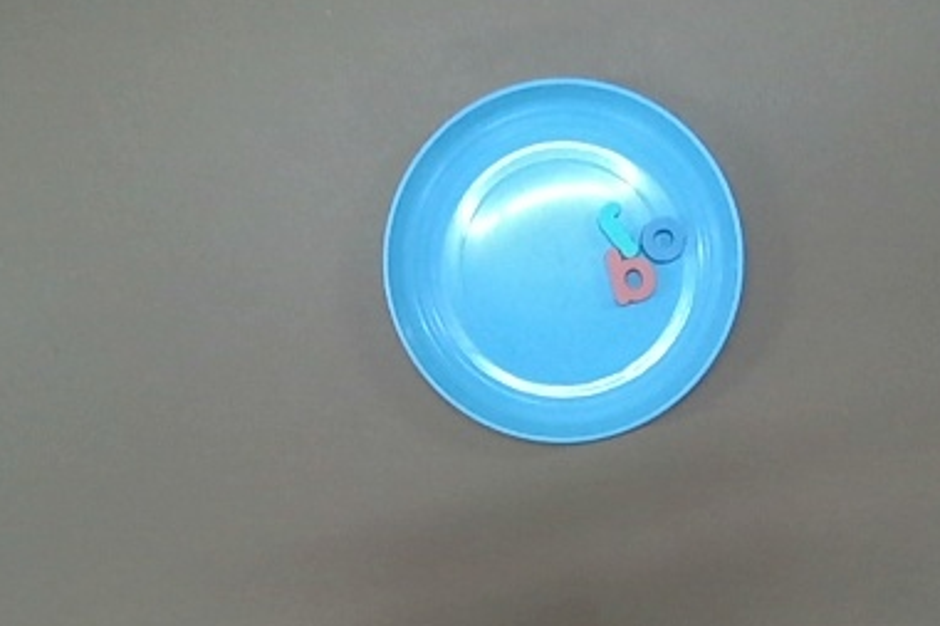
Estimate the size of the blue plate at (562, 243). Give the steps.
Real size: about 19.7 cm
Opposite edges: (564, 80), (564, 441)
Size in pixels = 441 - 80 = 361 px
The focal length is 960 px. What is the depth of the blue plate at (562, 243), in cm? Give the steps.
Depth = focal length * real size / size in pixels = 960 * 19.7 / 361 = 52.4 cm
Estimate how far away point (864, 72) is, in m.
0.532
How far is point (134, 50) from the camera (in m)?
0.535
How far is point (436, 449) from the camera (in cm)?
56.5
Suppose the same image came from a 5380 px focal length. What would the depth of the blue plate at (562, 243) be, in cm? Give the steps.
Depth = focal length * real size / size in pixels = 5380 * 19.7 / 361 = 293.6 cm
